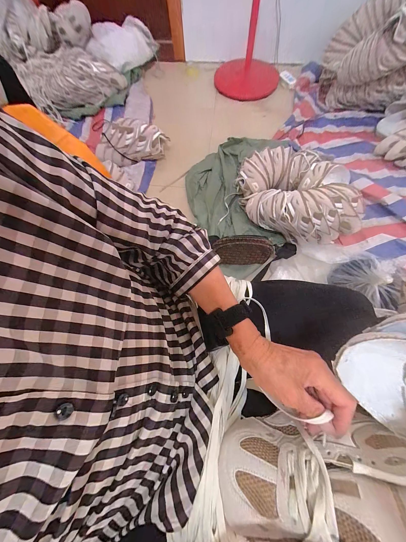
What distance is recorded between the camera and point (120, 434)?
0.18 m

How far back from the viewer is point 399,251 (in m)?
0.81

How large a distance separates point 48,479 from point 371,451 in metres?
0.28

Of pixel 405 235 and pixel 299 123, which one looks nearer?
pixel 405 235

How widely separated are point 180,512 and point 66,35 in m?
2.59

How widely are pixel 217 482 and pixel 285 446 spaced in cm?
8.9

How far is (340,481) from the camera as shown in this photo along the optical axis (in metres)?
0.18

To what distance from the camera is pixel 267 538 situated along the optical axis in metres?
0.18

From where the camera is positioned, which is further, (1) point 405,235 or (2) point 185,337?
(1) point 405,235

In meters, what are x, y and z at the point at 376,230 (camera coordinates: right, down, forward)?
(0.793, -0.183, 0.874)

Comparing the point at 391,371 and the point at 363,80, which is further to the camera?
the point at 363,80

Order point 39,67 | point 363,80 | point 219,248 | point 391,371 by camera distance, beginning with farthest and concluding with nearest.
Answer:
point 39,67
point 363,80
point 219,248
point 391,371

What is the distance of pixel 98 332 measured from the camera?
167mm

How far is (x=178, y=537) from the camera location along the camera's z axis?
20.3cm

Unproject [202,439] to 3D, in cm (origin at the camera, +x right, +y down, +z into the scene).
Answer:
(-0.1, 19.2, 21.4)

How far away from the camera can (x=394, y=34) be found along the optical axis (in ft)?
2.68

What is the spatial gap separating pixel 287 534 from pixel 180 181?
1.17 metres

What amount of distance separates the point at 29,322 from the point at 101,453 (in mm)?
136

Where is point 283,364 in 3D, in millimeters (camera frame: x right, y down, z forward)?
(88, 102, 207)

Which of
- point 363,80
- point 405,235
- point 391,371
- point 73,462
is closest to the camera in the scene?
point 73,462

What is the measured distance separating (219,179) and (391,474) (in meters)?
1.07

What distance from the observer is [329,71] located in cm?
111.6

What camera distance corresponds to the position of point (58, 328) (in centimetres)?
15.3
